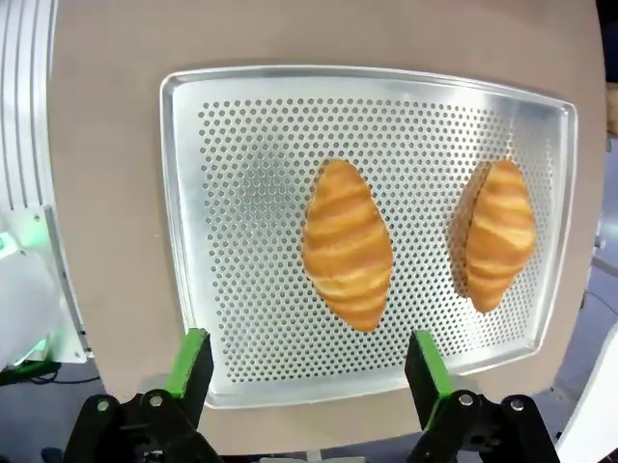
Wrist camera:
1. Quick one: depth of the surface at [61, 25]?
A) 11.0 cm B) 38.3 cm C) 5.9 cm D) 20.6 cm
D
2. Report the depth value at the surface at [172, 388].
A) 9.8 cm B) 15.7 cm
A
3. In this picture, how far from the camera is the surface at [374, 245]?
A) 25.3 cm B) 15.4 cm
A
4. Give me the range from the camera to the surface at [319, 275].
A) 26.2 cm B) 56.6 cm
A
